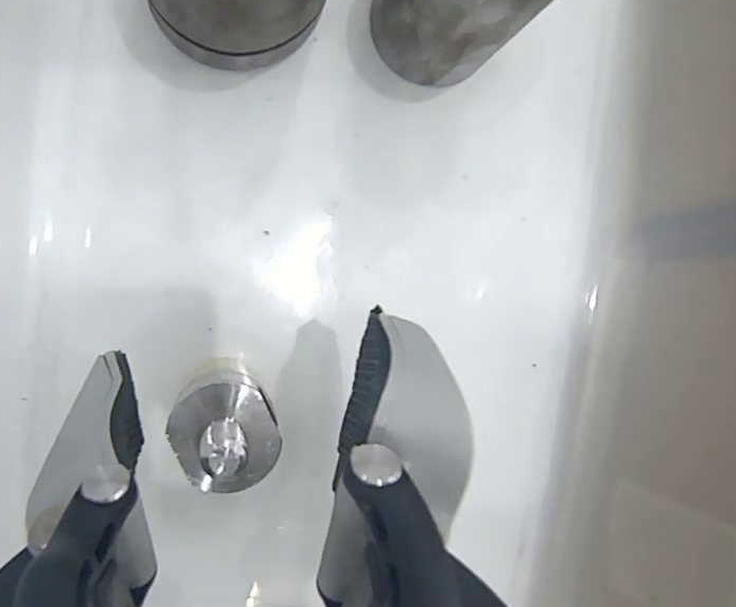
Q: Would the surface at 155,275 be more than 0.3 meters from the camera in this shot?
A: no
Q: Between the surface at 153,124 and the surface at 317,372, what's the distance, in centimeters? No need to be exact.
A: 9 centimeters
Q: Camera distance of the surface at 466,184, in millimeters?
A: 162 millimeters
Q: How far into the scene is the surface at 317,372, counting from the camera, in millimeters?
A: 151 millimeters
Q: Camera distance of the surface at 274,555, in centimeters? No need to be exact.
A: 15 centimeters
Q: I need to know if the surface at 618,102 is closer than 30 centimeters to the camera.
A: yes
